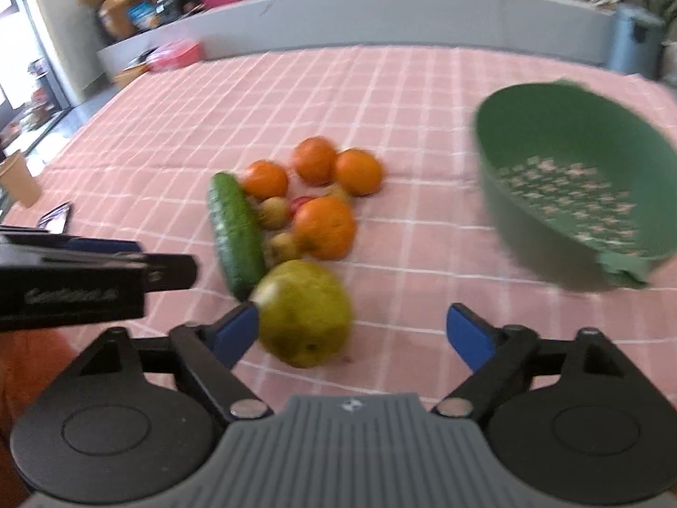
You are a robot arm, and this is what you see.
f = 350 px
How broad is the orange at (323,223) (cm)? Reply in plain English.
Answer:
Measured across, the orange at (323,223) comes to 4.6 centimeters.
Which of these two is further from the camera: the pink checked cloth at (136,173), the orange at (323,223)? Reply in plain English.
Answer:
From the camera's viewpoint, the farther of the pink checked cloth at (136,173) and the orange at (323,223) is the pink checked cloth.
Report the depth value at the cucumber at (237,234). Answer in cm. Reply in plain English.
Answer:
Measured from the camera, the cucumber at (237,234) is 25.6 centimeters away.
